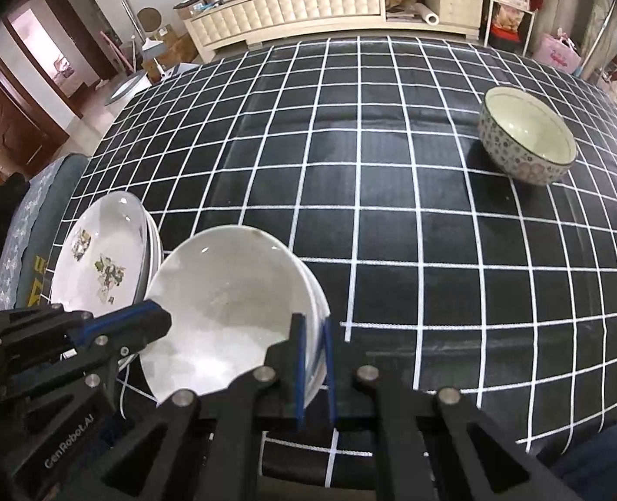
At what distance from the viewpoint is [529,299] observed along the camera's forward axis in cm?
15.1

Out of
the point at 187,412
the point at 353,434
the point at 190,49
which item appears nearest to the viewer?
the point at 187,412

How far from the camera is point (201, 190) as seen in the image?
0.834 ft

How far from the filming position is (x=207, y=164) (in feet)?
0.881

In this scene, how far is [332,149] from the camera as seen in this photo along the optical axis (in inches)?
9.43

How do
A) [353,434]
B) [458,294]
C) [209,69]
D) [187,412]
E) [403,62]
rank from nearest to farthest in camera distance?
[187,412], [353,434], [458,294], [403,62], [209,69]

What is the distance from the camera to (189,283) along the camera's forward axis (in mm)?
151

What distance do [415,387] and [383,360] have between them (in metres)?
0.030

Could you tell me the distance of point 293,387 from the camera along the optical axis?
74 millimetres

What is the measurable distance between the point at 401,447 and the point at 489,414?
150mm

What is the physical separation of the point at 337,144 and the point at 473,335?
0.204 metres

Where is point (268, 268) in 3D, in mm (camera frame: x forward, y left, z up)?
(149, 23, -10)

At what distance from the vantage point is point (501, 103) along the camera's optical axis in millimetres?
178

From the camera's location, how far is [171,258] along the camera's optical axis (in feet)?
0.456

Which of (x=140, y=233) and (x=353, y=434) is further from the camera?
(x=140, y=233)

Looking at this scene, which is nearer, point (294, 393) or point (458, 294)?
point (294, 393)

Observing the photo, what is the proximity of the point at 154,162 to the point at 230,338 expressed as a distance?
0.273 metres

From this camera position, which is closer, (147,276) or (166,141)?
(147,276)

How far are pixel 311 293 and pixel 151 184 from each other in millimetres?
275

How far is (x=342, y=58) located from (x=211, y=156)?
0.235 metres

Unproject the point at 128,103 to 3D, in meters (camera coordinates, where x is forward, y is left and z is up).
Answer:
(0.428, 0.407, 0.330)

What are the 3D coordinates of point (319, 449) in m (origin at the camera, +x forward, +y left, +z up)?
(0.144, -0.006, -0.135)

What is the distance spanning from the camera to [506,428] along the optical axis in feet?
0.389
